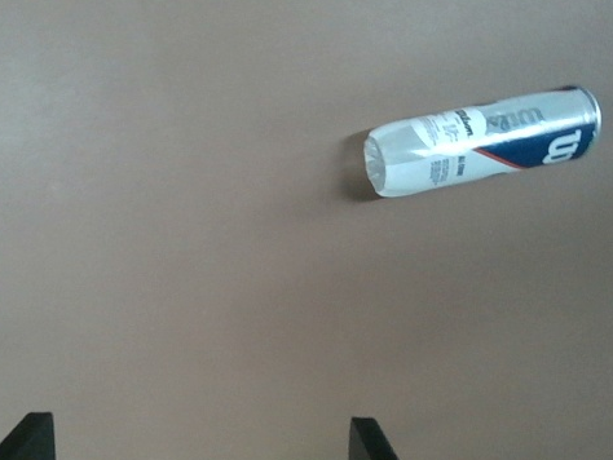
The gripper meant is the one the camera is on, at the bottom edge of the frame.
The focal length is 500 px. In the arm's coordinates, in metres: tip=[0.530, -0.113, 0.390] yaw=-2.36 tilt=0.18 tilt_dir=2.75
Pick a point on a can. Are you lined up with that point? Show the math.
Can: pixel (467, 144)
Spot straight below the gripper: (199, 223)
Offset right in the image ≈ 0.258 m
Offset up in the image ≈ 0.082 m
Image right, in the arm's axes = (cos(yaw), sin(yaw)) = (cos(-2.36), sin(-2.36)) = (-0.710, -0.704)
Image up, in the arm's axes = (-sin(yaw), cos(yaw)) = (0.704, -0.710)
Move = offset right · image right + offset up · image up = 0.258 · (-0.710, -0.704) + 0.082 · (0.704, -0.710) = (-0.125, -0.240) m
Target = tip + move = (0.530, -0.113) + (-0.125, -0.240) = (0.405, -0.353) m
Length of the move = √((-0.125)² + (-0.240)²) = 0.271 m
Lined up (within 0.02 m)? 0.271 ≥ 0.02, so no
